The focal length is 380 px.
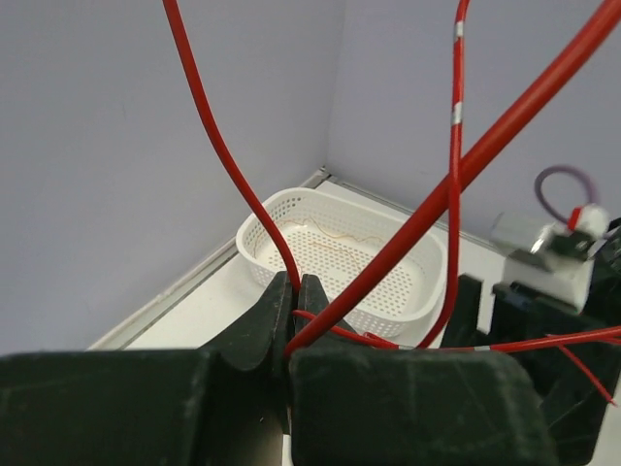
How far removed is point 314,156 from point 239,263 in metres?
0.371

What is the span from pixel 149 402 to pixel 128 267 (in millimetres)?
611

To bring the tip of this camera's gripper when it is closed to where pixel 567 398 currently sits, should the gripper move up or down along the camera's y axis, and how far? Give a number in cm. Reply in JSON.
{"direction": "down", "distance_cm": 9.0}

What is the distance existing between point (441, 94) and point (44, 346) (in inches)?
31.88

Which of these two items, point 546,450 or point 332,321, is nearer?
point 546,450

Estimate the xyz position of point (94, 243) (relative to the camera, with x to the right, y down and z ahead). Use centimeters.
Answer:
(-29.4, 0.6, 50.7)

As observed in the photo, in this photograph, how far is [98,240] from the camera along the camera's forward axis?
51.1 centimetres

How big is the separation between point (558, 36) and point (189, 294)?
764mm

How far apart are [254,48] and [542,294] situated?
0.543 metres

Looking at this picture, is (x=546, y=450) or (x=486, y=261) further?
(x=486, y=261)

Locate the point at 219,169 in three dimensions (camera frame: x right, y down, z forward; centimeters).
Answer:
(-16.3, -12.0, 66.2)

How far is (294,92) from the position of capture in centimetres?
75.5

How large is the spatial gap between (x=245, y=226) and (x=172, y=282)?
0.546 ft

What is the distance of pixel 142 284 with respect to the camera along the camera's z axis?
0.620m

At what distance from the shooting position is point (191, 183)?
61.8 cm

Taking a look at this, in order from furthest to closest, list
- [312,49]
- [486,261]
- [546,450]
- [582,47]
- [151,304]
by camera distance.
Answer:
[486,261], [312,49], [151,304], [582,47], [546,450]

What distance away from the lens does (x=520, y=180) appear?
2.556ft

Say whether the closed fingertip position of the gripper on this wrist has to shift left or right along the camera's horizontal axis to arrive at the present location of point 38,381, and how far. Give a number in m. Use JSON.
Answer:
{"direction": "left", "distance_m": 0.018}

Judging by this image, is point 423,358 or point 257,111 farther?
point 257,111

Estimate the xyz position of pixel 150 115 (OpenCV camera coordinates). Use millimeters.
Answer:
(-214, -162, 497)

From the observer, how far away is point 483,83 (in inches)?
28.35

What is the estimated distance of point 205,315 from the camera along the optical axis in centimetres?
63.8

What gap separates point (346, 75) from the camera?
0.858 meters

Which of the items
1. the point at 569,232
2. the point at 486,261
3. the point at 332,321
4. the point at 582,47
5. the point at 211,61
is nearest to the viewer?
the point at 582,47

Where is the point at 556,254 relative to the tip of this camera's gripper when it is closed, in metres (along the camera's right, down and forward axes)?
(0.176, -0.005, 0.114)

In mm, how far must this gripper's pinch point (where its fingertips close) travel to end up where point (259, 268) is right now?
486

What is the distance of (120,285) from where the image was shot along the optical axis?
581mm
